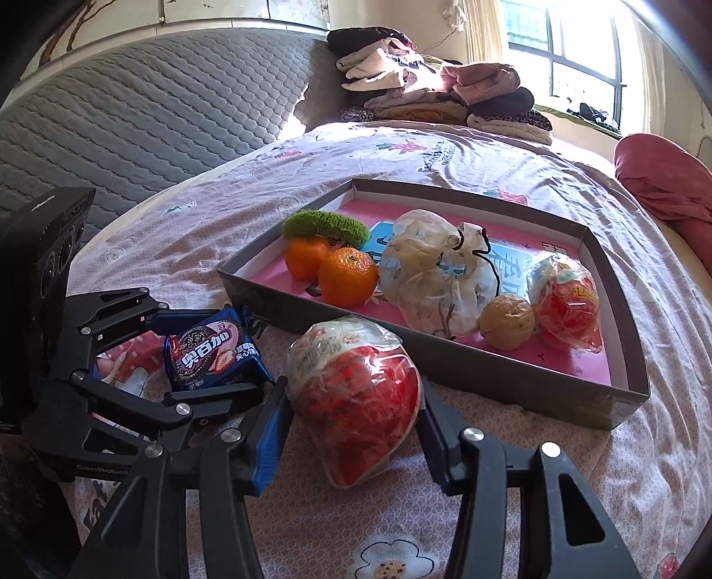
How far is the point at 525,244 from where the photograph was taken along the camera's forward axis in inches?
9.28

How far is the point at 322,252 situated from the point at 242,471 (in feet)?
0.554

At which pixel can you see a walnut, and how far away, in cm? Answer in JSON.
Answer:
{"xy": [507, 323], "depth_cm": 13.4}

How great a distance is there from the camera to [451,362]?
0.128 metres

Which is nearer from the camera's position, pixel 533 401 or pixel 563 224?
pixel 533 401

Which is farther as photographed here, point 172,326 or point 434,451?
point 172,326

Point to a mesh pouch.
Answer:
(436, 281)

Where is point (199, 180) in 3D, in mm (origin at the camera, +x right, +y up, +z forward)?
(-390, 333, 553)

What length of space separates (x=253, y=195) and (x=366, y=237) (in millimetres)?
268

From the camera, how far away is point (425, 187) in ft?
0.965

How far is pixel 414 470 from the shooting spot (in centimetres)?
10.5

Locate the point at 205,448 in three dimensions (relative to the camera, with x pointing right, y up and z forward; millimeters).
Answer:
(-45, -42, 67)

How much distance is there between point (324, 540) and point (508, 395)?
115 millimetres

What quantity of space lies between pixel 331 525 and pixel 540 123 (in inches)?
53.99

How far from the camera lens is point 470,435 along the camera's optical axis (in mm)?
75

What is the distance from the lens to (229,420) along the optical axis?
132mm

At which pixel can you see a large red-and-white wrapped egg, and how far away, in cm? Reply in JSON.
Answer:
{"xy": [356, 392], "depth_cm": 8.8}

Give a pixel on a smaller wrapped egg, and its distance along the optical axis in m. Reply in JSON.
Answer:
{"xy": [565, 303], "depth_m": 0.118}

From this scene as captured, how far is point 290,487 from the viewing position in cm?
10.8

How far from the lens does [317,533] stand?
0.091m

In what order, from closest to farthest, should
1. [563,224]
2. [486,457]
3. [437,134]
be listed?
1. [486,457]
2. [563,224]
3. [437,134]

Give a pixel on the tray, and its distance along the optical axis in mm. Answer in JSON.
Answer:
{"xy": [490, 383], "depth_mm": 124}

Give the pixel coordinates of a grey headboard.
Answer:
(134, 120)
